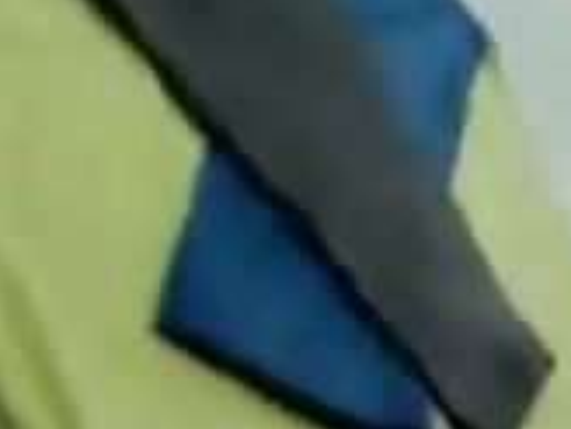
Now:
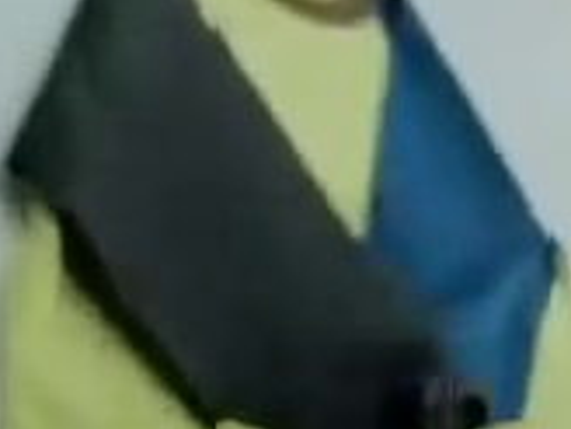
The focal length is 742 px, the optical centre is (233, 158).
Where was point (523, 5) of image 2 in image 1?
out of view
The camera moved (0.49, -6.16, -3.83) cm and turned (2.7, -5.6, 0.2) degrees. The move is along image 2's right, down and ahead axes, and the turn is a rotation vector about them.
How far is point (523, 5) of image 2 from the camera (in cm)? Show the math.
In image 1: out of view, so can't triangulate
Depth by eye: about 73.0 cm
